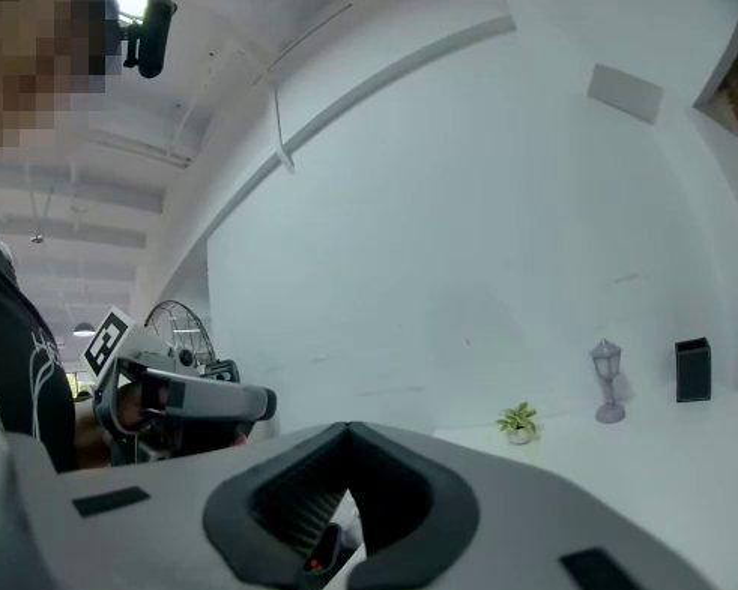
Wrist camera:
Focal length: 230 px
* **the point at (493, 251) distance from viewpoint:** 59.7 cm
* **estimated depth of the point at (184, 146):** 163.2 cm
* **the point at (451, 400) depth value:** 62.1 cm
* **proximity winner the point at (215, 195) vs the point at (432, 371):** the point at (432, 371)
